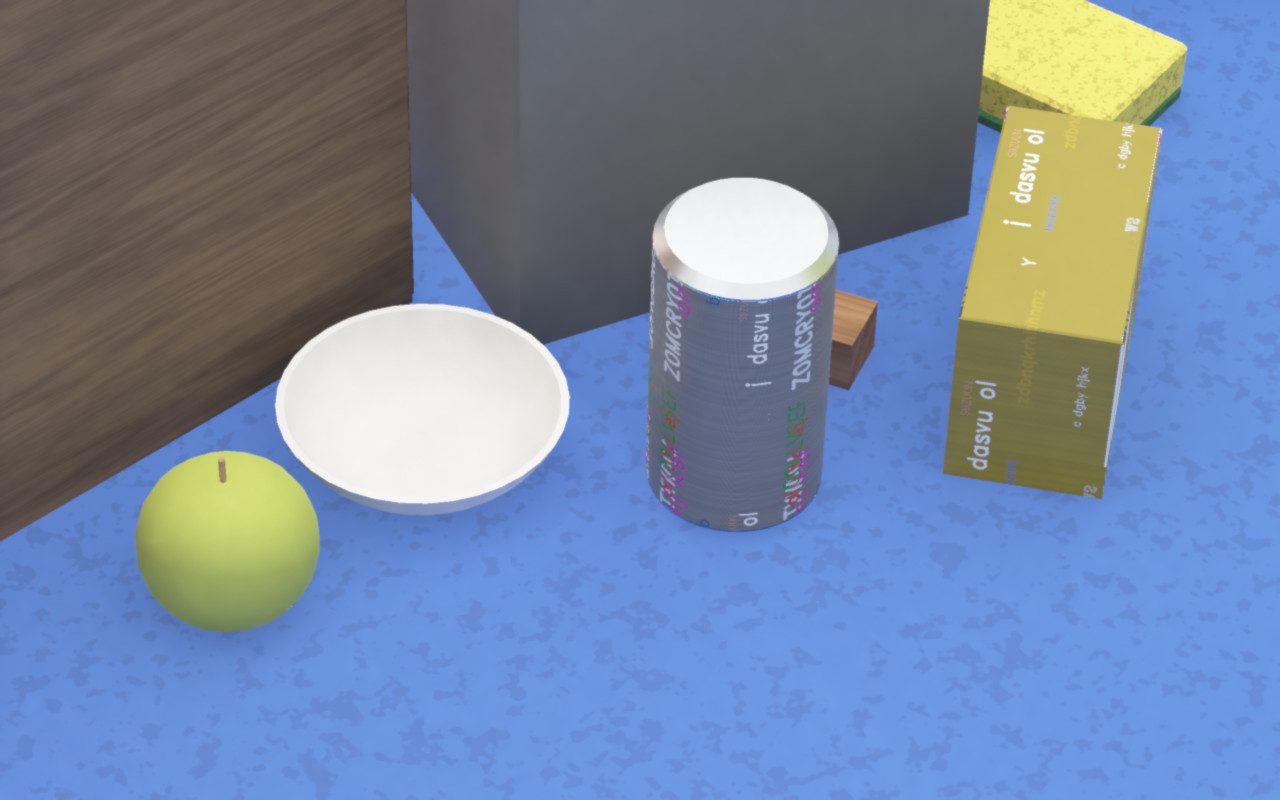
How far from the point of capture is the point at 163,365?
141.3cm

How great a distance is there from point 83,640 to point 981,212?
41.8cm

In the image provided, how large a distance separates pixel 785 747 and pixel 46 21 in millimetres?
357

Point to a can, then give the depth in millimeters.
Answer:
[739,353], 1345 millimeters

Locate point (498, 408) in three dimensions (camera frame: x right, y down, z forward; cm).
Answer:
(-5.4, 0.3, 144.7)

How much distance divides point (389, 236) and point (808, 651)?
242mm

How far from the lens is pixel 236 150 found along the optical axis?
1378 mm

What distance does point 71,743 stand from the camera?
1327mm

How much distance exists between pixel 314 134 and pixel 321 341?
84mm

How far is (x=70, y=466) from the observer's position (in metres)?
1.405

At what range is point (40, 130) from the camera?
51.19 inches

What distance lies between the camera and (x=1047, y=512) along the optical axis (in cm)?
142.2

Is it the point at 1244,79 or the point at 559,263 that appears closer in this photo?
the point at 559,263

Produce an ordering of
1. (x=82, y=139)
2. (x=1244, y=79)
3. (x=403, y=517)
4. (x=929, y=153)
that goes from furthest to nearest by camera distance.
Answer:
(x=1244, y=79) > (x=929, y=153) > (x=403, y=517) > (x=82, y=139)

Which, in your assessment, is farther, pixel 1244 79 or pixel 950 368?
pixel 1244 79

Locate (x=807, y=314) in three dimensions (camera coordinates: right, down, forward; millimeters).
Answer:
(59, -30, 1343)

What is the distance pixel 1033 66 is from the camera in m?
1.575

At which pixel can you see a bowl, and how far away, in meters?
(422, 407), 1.451 meters

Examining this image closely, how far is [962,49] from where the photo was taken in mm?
1485
